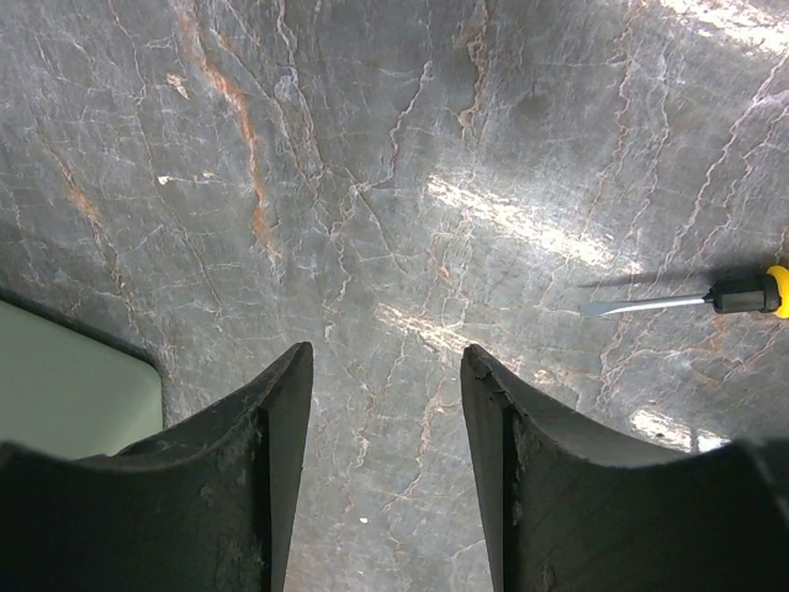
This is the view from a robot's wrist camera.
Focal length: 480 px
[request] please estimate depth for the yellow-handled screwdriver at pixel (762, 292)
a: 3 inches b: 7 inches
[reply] b
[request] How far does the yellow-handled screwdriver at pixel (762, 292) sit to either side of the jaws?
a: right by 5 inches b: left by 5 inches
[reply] a
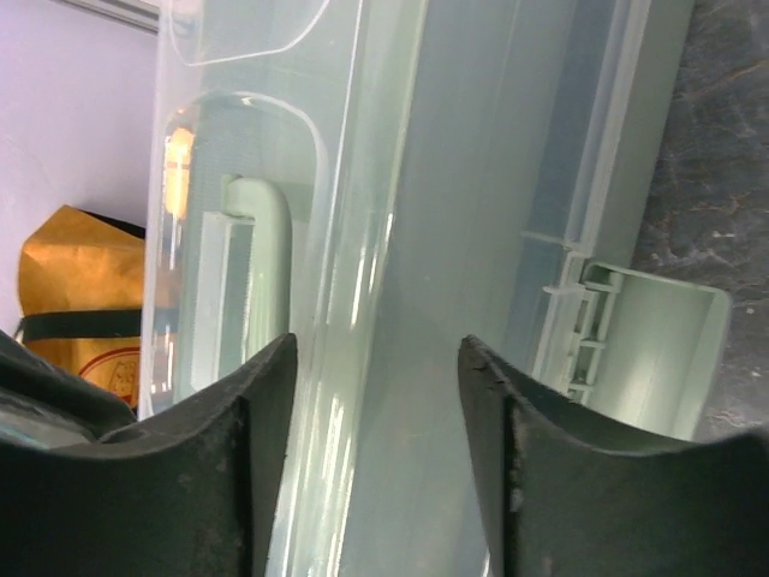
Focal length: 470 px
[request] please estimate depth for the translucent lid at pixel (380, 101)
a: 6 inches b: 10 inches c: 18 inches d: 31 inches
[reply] a
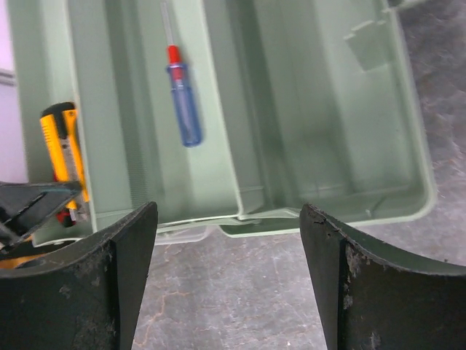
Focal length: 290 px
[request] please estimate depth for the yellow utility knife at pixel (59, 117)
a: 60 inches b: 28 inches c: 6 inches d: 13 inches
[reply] d
